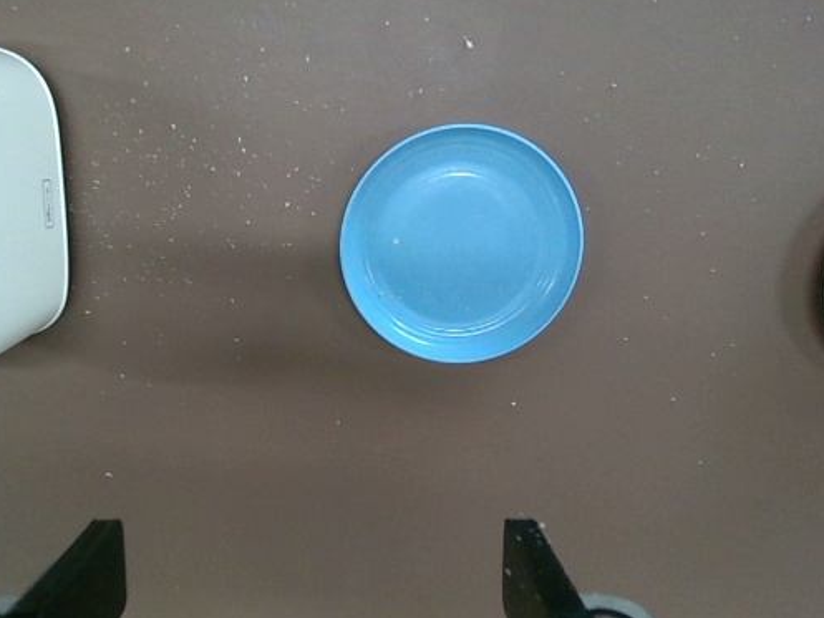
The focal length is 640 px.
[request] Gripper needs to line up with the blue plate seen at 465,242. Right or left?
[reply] Right.
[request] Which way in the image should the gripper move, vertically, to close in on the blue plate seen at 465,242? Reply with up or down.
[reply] Up.
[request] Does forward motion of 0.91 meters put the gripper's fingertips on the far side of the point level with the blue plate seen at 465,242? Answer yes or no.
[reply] Yes.
